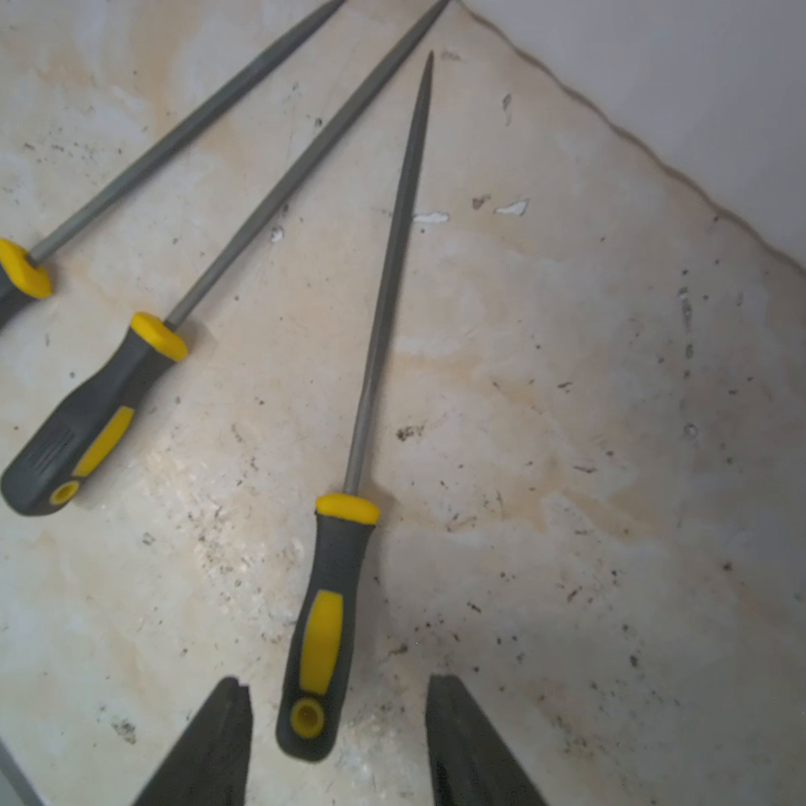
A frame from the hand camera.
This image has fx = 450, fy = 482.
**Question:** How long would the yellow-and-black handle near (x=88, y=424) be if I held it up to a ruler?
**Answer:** About 2.3in.

